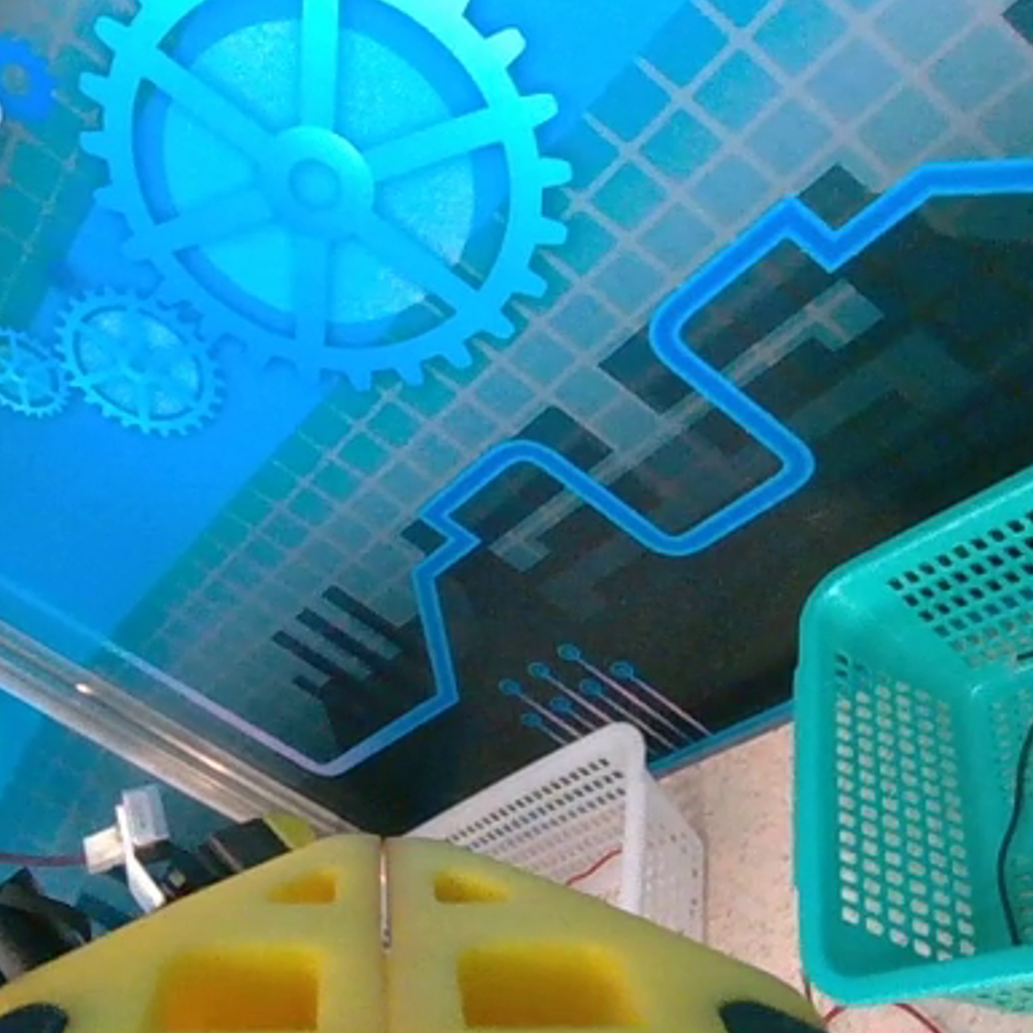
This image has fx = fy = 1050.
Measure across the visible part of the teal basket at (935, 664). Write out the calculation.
True span ≈ 25.6 cm
Edge pixels: (1011, 481), (1011, 1007)
Span in pixels = 1007 − 481 = 526 px
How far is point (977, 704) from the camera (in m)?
0.613
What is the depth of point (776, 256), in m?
0.556
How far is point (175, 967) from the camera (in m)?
0.070
